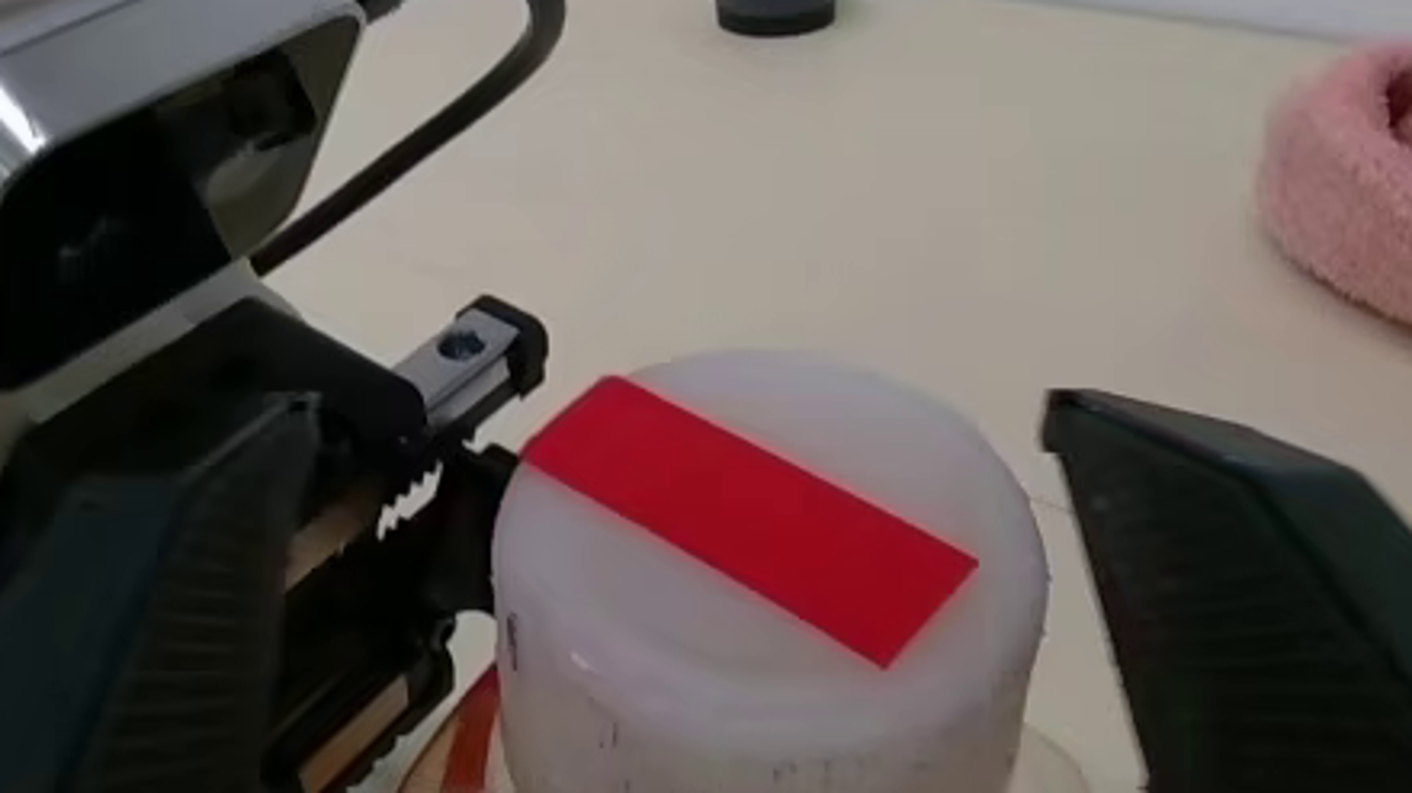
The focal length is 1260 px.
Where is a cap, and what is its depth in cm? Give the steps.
Location: (762, 582)
Edge pixels: (499, 648), (1034, 648)
Apparent size = 1034 - 499 = 535 px
Real size ≈ 4.3 cm
Depth = focal length · real size / apparent size = 1260 · 4.3 / 535 = 10.1 cm
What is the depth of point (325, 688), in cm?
16.2
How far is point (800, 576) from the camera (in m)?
0.100
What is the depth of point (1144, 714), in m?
0.086
